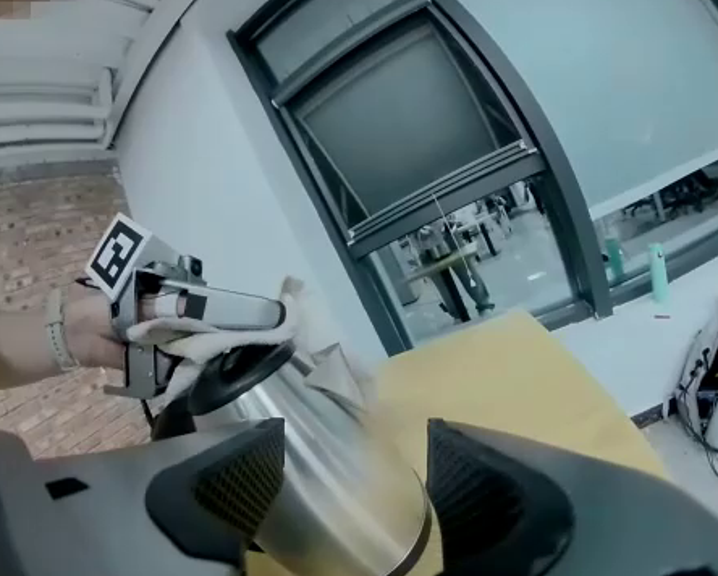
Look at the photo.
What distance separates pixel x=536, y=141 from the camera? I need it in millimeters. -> Somewhere near 692 millimeters.
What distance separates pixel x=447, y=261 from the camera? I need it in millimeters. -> Somewhere near 1637 millimeters.
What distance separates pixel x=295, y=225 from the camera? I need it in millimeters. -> Somewhere near 885 millimeters.
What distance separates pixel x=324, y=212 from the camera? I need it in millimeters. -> Somewhere near 1059 millimeters.
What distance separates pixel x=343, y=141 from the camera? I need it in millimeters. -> Somewhere near 1167 millimeters.
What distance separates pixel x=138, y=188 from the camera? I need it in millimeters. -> Somewhere near 1193 millimeters.
